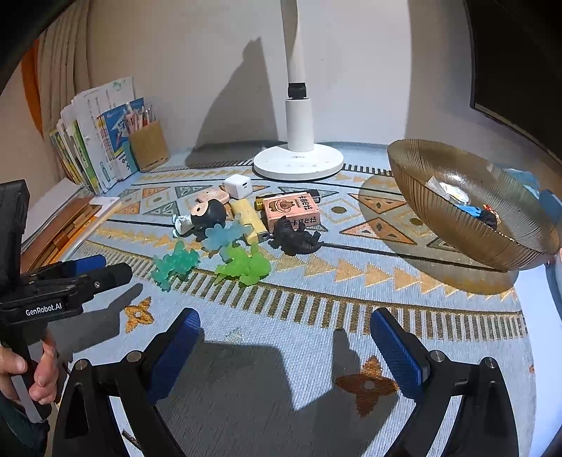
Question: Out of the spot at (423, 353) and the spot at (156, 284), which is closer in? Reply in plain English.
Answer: The spot at (423, 353) is nearer.

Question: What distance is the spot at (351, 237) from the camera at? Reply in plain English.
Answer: The depth is 21.6cm.

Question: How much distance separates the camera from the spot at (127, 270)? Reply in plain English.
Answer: Depth: 15.0cm.

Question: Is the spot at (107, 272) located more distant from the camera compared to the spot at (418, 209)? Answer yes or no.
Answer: No.

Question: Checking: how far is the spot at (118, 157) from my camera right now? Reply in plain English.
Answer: The depth is 42.0cm.

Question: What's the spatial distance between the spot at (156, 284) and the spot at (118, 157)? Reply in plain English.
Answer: Straight line: 48.3cm.

